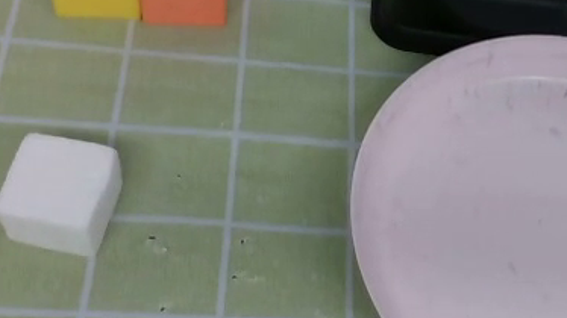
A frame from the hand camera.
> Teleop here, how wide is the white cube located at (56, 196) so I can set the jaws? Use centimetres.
4.0 cm
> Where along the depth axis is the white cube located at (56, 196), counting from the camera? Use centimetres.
I'd say 33.3 cm.
